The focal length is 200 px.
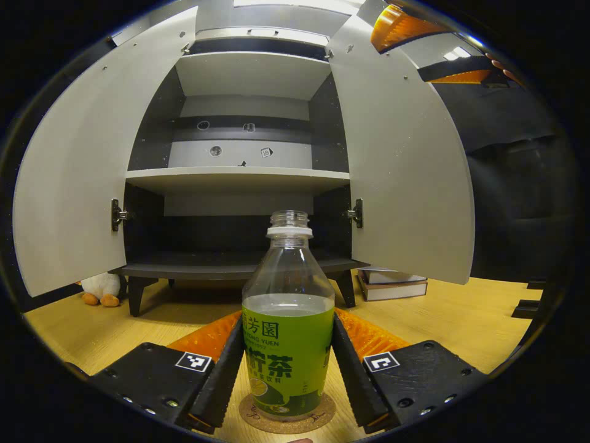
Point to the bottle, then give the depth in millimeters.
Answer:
(288, 344), 88 millimeters

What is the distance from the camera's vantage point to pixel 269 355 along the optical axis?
0.087 meters

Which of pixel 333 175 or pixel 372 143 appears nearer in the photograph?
pixel 372 143

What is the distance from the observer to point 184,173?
28.2 centimetres

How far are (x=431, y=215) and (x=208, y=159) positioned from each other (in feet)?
1.970

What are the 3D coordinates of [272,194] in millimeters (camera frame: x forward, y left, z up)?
(554, 65, 88)

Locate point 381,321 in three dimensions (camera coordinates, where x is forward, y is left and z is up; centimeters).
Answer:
(31.6, -17.6, -22.8)

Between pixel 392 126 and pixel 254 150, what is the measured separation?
44.5cm

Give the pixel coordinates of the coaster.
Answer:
(321,417)

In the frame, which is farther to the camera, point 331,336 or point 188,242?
point 188,242

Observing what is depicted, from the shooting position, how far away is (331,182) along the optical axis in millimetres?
399

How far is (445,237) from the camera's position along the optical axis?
0.582ft

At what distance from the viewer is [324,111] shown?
48.6cm

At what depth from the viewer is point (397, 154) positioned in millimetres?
248

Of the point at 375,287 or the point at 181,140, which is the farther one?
the point at 181,140

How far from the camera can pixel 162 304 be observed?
34.5 cm

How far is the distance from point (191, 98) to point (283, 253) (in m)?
0.756

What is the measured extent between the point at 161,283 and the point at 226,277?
0.350 metres

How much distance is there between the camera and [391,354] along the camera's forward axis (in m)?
0.065
